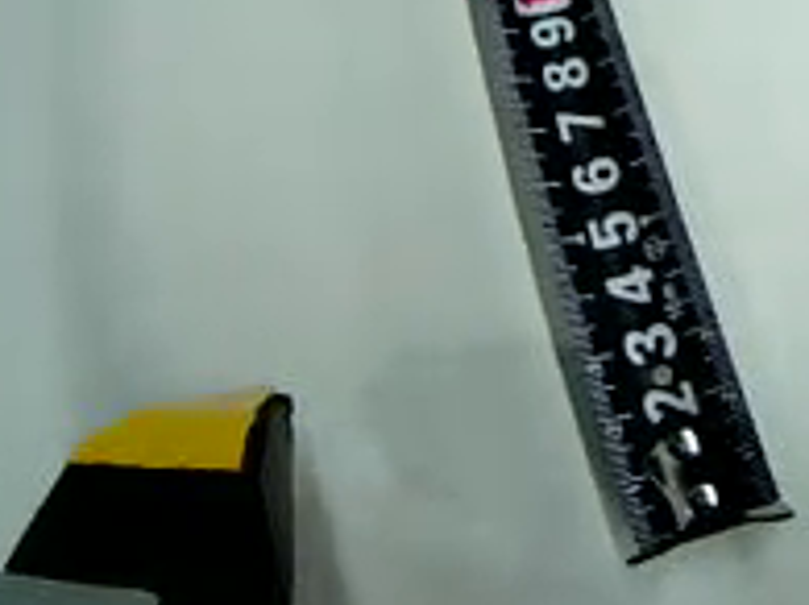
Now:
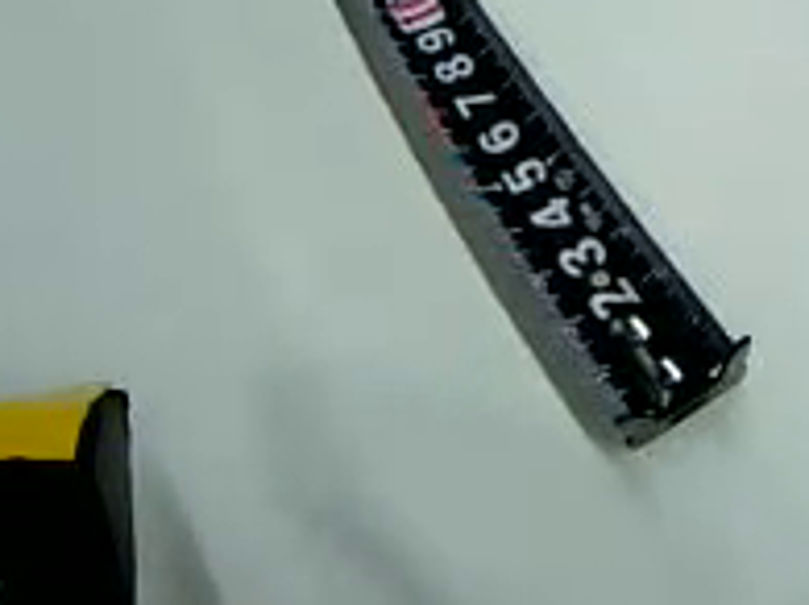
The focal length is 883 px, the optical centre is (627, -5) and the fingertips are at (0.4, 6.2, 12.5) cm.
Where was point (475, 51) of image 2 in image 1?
[593, 59]
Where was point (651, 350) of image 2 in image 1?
[692, 473]
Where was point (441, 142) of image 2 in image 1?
[530, 162]
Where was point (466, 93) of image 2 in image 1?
[572, 109]
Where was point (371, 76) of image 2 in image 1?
[476, 45]
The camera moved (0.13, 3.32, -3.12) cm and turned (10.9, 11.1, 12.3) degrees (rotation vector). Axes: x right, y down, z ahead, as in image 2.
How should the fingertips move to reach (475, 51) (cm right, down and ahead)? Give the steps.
Match in image 1: (593, 59)
Lens distortion: small
Corrected for the turn = (593, 59) rotated by (-10.9, -11.1, -12.3) degrees = (449, 261)
Disparity in y = 261 − 51 = 210 px
Pixels from centre = 261 − (-5) = 266 px
Depth = (focal length × move down − pixels from centre × move ahead) ÷ disparity = (883 × 3.32 − 266 × (-3.12)) ÷ 210 = (2931.56 − (-829.92)) ÷ 210 = 3761.48 ÷ 210 = 17.9 cm
Right of the camera = (x − centre x) × depth ÷ focal length = (475 − 627) × 17.9 ÷ 883 = -3.1 cm
Down from the camera = (y − centre y) × depth ÷ focal length = (51 − (-5)) × 17.9 ÷ 883 = 1.1 cm
Offset = (right, down, depth) − fingertips = (-3.1, 1.1, 17.9) − (0.4, 6.2, 12.5) = (-3.5, -5.1, 5.4) cm
Would closing now pinch that exact spot? no
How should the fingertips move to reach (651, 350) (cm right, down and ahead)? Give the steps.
Match in image 1: (692, 473)
Lens distortion: too large to triangulate
Depth ≈ 13.5 cm
Right of the camera ≈ 0.4 cm
Down from the camera ≈ 5.8 cm
Offset = (right, down, depth) − fingertips = (0.4, 5.8, 13.5) − (0.4, 6.2, 12.5) = (0.0, -0.4, 1.0) cm
Would closing now pinch that exact spot? maybe
